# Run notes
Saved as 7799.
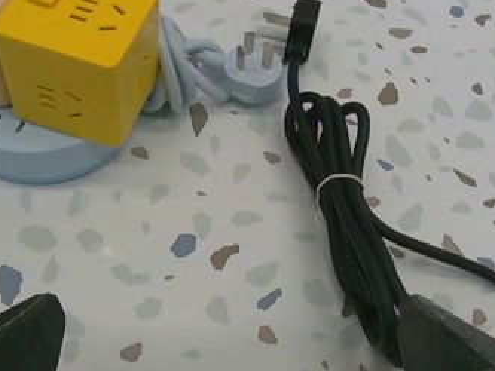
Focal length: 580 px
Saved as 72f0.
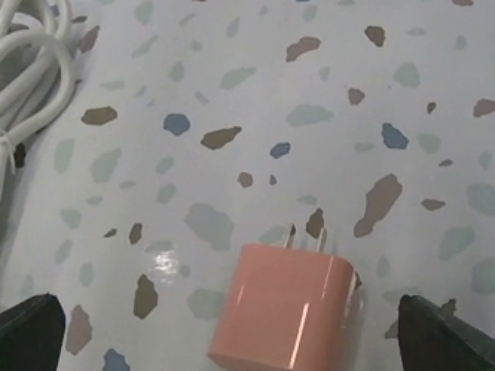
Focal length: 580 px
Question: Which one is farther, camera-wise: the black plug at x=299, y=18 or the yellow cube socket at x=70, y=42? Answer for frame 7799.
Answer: The black plug.

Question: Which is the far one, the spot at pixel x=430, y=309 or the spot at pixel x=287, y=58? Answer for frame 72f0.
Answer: The spot at pixel x=287, y=58.

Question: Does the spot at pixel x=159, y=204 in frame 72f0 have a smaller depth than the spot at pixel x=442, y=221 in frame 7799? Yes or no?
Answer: Yes.

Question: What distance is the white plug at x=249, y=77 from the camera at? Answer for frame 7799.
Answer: 14.0 inches.

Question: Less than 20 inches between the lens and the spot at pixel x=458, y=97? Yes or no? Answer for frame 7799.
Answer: Yes.

